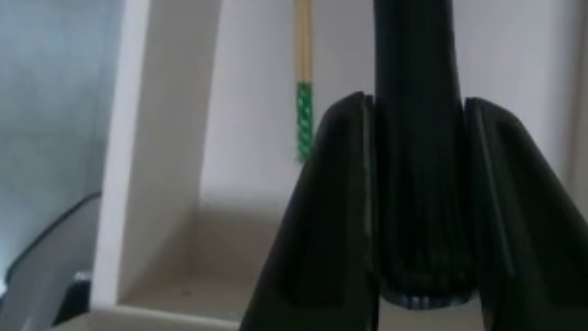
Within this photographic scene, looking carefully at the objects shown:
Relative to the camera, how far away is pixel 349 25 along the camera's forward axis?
0.547m

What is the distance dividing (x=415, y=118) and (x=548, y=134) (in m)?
0.440

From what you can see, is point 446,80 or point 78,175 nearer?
point 446,80

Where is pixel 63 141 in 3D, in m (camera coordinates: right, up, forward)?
(-0.365, 0.040, 1.045)

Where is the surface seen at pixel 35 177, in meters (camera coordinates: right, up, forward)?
(-0.412, -0.018, 1.059)

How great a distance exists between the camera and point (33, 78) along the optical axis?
1.049 m

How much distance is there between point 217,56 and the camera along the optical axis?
1.863ft

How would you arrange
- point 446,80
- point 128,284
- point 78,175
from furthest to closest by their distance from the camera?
point 78,175, point 128,284, point 446,80

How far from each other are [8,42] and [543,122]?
87.9 centimetres

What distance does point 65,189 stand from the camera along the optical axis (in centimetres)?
104.9

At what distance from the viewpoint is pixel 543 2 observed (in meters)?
0.510

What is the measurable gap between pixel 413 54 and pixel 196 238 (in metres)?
0.478

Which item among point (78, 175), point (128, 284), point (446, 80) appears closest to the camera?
point (446, 80)

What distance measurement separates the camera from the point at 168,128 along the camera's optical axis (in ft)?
1.623

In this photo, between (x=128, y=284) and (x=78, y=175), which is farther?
(x=78, y=175)

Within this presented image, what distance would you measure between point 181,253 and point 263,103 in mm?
148

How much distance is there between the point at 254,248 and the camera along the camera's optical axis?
1.880 ft

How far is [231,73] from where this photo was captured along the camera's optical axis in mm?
567

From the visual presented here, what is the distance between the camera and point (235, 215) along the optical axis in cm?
57.5

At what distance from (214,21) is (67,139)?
575mm

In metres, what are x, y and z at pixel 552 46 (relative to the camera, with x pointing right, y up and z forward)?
(0.224, 0.103, 0.510)

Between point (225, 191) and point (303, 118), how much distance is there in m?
0.098
